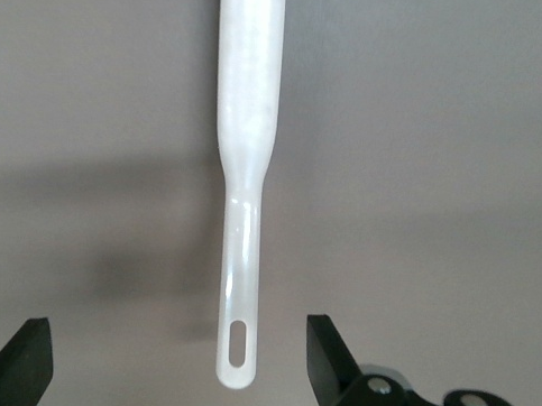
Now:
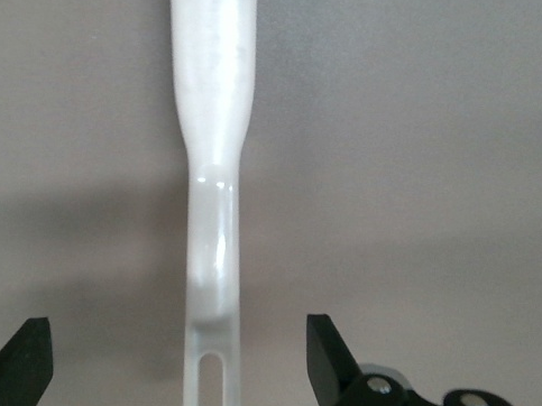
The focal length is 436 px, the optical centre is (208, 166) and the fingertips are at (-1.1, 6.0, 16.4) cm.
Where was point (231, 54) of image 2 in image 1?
[261, 111]
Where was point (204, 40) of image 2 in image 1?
[241, 100]
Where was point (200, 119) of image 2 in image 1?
[235, 156]
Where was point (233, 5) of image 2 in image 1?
[264, 75]
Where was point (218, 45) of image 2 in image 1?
[251, 104]
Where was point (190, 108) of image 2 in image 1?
[228, 147]
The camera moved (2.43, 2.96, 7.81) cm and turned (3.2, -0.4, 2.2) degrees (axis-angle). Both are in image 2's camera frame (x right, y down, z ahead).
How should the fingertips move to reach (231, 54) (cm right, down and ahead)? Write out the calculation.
Match in image 1: (261, 111)
Lens distortion: small
Corrected for the turn = (261, 111) rotated by (-3.2, 0.4, -2.2) degrees = (262, 134)
Disparity in y = 134 - 54 = 80 px
Pixels from centre = 134 - 166 = -32 px
Depth = (focal length * move down - pixels from centre * move ahead) / disparity = (436 * 2.96 - (-32) * 7.81) / 80 = (1290.56 - (-249.92)) / 80 = 1540.48 / 80 = 19.3 cm
Right of the camera = (x - centre x) * depth / focal length = (231 - 208) * 19.3 / 436 = 1.0 cm
Down from the camera = (y - centre y) * depth / focal length = (54 - 166) * 19.3 / 436 = -5.0 cm
Offset = (right, down, depth) - fingertips = (1.0, -5.0, 19.3) - (-1.1, 6.0, 16.4) = (2.1, -11.0, 2.9) cm
Between the fingers? no
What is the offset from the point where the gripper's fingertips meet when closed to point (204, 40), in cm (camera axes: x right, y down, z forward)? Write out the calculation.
Match in image 1: (241, 100)
Lens distortion: small
Corrected for the turn = (241, 100) rotated by (-3.2, 0.4, -2.2) degrees = (242, 123)
Disparity in y = 123 - 40 = 83 px
Pixels from centre = 123 - 166 = -43 px
Depth = (focal length * move down - pixels from centre * move ahead) / disparity = (436 * 2.96 - (-43) * 7.81) / 83 = (1290.56 - (-335.83)) / 83 = 1626.39 / 83 = 19.6 cm
Right of the camera = (x - centre x) * depth / focal length = (204 - 208) * 19.6 / 436 = -0.2 cm
Down from the camera = (y - centre y) * depth / focal length = (40 - 166) * 19.6 / 436 = -5.7 cm
Offset = (right, down, depth) - fingertips = (-0.2, -5.7, 19.6) - (-1.1, 6.0, 16.4) = (0.9, -11.7, 3.2) cm
Between the fingers? no
